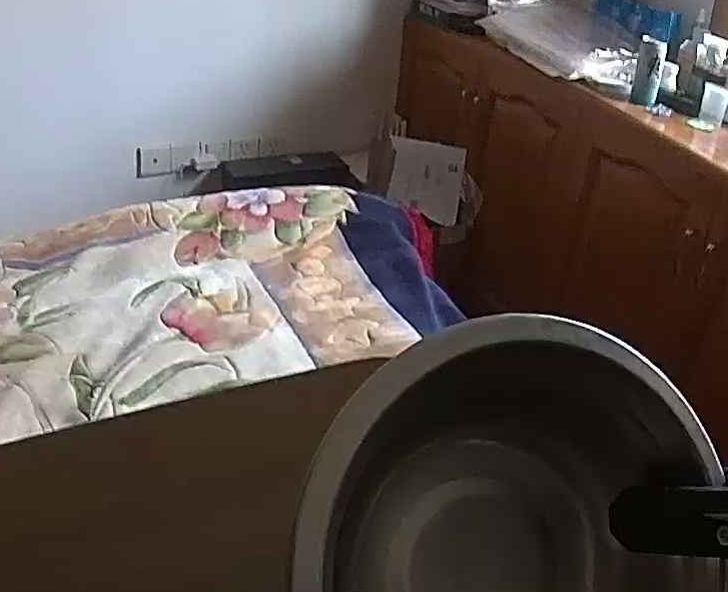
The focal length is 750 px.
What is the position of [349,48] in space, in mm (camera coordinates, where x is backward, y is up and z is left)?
(-1954, 680, 31)

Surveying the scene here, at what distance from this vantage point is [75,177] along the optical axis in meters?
1.83

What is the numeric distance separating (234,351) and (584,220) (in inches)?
33.69

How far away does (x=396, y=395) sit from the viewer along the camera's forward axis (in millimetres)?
169

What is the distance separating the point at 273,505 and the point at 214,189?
1704 mm

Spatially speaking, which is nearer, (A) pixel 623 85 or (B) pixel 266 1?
(A) pixel 623 85

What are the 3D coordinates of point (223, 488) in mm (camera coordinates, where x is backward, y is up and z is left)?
(-290, -77, 57)

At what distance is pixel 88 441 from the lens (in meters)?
0.30

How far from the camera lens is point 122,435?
1.018ft

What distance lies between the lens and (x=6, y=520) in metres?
0.26

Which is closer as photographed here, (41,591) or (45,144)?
(41,591)

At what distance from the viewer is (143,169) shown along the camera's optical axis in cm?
189.3

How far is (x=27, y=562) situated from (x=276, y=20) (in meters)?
1.80

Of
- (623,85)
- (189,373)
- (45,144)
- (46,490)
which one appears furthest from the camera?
(45,144)

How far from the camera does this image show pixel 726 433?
1.20 metres

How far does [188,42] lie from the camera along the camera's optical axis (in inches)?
69.95

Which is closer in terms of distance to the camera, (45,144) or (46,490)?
(46,490)

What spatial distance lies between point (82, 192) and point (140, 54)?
1.299 ft

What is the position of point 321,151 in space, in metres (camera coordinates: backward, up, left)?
(-2.082, 0.412, 0.114)

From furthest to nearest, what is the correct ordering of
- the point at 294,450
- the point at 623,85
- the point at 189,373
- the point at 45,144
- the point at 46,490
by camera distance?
the point at 45,144 → the point at 623,85 → the point at 189,373 → the point at 294,450 → the point at 46,490

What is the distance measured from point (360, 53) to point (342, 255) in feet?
3.35

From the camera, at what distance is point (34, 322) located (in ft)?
3.17

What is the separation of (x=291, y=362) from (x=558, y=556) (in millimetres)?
752
